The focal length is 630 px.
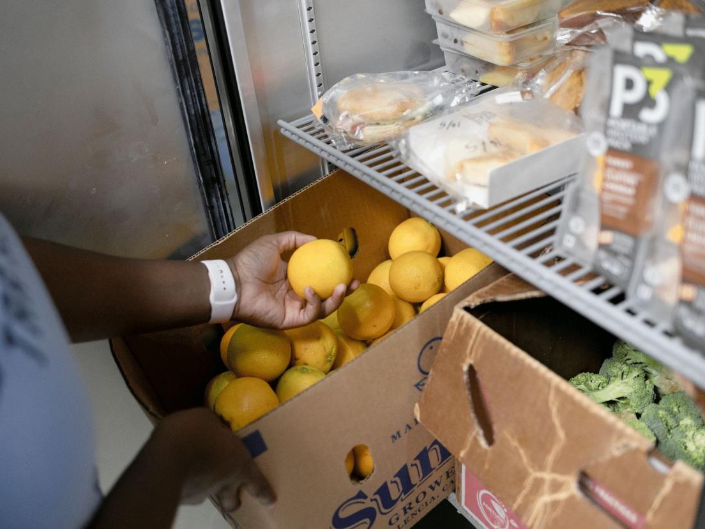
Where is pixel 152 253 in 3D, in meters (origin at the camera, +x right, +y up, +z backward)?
(-0.38, 0.02, -1.19)

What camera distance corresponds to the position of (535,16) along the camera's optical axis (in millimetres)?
1059

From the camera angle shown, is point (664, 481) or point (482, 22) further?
point (482, 22)

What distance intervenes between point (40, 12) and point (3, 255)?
0.56m

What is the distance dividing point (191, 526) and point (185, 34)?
2.93 ft

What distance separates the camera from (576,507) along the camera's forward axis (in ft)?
2.31

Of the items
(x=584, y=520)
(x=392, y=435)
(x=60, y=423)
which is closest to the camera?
(x=60, y=423)

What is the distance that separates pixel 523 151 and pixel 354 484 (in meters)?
0.56

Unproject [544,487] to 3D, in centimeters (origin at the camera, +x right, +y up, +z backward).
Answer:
(22, -26, -74)

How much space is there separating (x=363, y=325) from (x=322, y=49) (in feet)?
1.75

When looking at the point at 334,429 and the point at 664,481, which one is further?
the point at 334,429

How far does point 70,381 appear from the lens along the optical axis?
0.56 meters

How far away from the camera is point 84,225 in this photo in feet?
3.55

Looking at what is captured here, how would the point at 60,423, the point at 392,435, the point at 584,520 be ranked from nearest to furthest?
1. the point at 60,423
2. the point at 584,520
3. the point at 392,435

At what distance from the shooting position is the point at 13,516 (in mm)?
535

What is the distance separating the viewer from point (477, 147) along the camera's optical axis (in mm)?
884

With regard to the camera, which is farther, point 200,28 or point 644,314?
point 200,28

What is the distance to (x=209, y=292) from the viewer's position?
102 centimetres

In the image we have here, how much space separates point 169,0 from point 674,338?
2.96 ft

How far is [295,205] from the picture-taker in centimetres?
125

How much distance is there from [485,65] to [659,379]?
2.03 feet

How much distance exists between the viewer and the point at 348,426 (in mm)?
921

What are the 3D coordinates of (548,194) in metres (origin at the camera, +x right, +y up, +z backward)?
(0.34, 0.12, -1.12)
